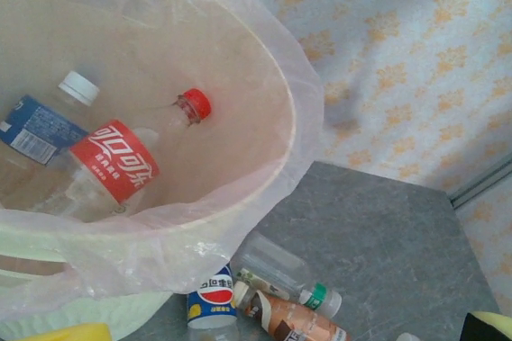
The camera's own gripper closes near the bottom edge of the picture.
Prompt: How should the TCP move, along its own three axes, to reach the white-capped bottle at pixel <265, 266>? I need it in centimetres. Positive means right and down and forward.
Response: (-2.6, 21.2, 31.5)

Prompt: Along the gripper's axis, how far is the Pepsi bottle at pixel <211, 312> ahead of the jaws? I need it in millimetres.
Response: 234

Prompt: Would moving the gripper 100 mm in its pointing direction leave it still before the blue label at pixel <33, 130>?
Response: Yes.

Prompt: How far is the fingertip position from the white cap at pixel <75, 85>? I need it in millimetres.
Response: 339

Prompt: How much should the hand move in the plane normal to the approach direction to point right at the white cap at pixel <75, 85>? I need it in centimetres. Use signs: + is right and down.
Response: (-19.9, -2.6)

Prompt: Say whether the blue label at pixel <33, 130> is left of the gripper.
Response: Yes.

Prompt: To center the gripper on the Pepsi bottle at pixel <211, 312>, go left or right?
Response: left

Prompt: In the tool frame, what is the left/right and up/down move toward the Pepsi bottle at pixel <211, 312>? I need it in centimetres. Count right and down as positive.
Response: (-8.3, 21.6)

